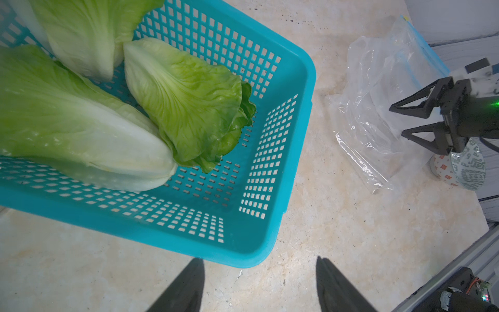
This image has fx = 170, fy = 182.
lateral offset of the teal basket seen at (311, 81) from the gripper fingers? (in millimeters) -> Right: 73 millimeters.
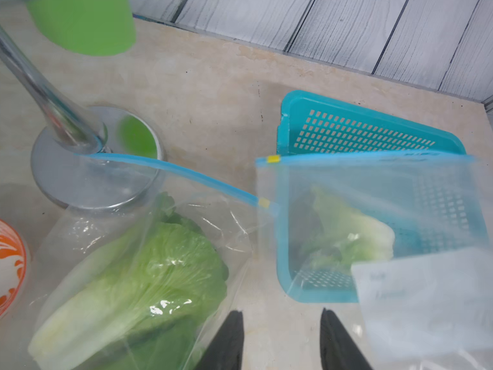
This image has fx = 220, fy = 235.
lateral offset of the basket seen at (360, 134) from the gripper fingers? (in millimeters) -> Right: 139 millimeters.
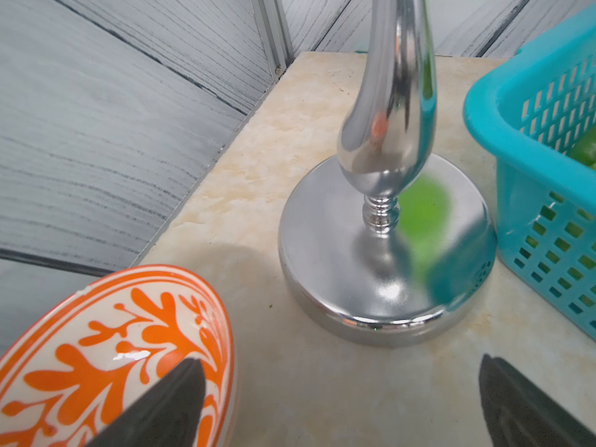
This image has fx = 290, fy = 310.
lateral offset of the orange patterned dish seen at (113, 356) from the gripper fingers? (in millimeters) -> Left: 116 millimeters.
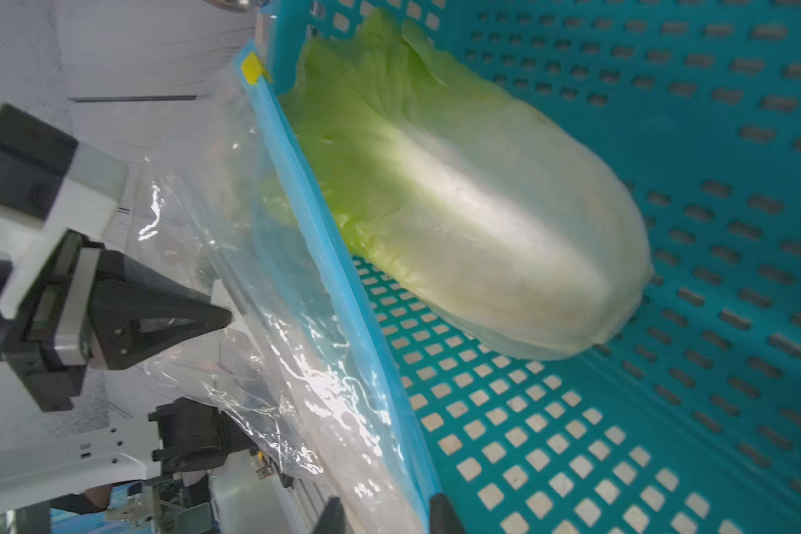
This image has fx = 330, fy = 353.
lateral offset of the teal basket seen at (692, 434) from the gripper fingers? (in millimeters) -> Right: 121 millimeters.
